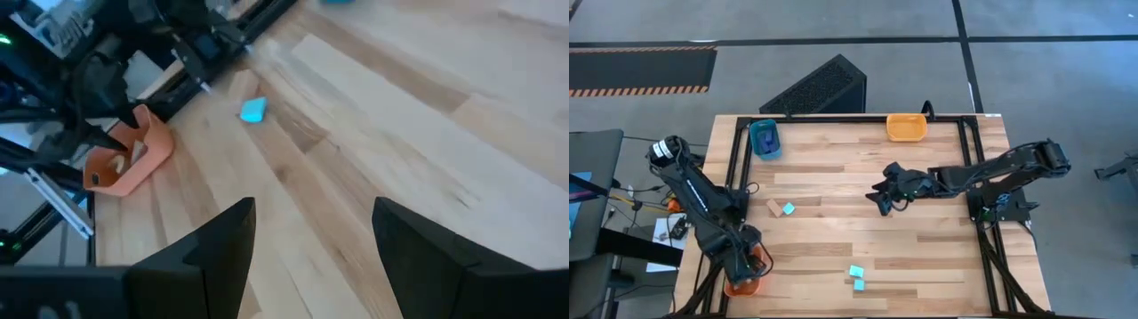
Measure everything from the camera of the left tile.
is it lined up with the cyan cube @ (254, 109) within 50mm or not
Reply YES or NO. NO
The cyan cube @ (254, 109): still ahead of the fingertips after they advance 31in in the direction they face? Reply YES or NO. NO
